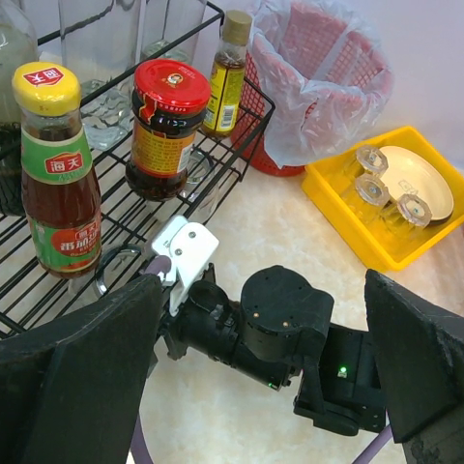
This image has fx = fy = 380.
To grasp the red lid at <169, 86>, what opening width is needed, in inches? -> 2.5
Can you tell how far the yellow tray at <373, 251> is from the camera, in inches? -> 24.7
Could you tell me how far apart the yellow tray at <373, 251> and the plate at <410, 174> really are, in inches? -> 11.9
